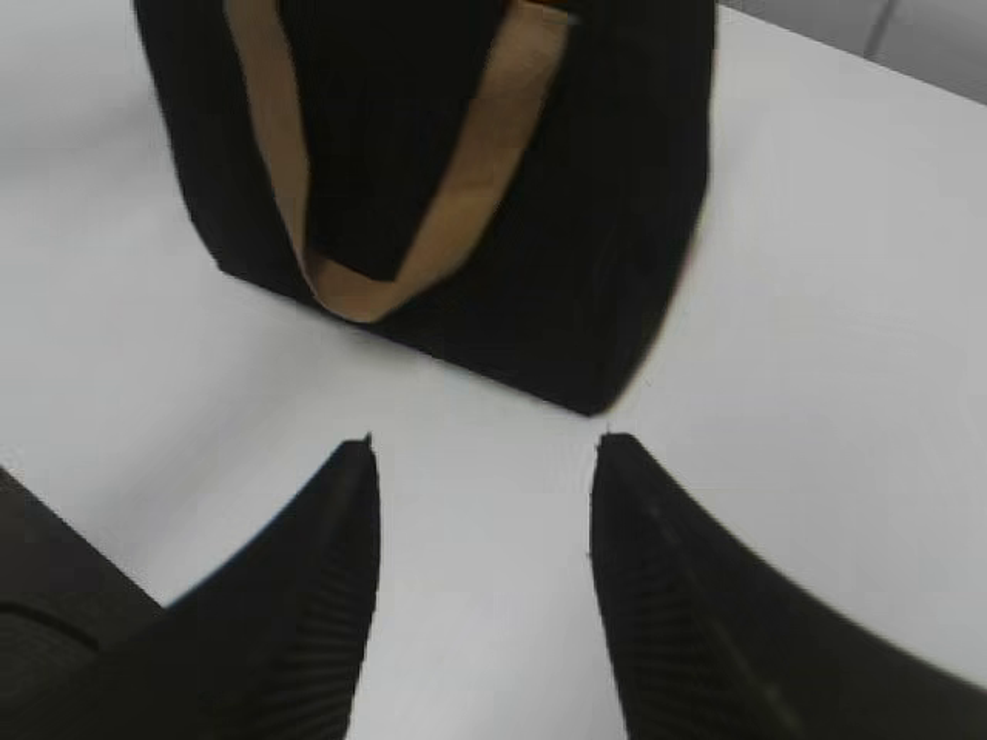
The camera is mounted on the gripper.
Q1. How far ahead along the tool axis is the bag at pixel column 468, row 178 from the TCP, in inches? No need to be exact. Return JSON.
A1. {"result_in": 8}

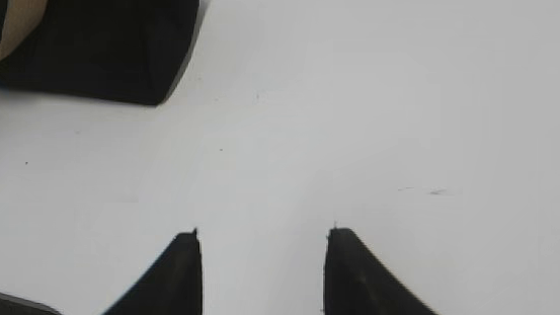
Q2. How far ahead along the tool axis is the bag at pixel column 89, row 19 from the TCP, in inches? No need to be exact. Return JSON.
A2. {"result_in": 11}

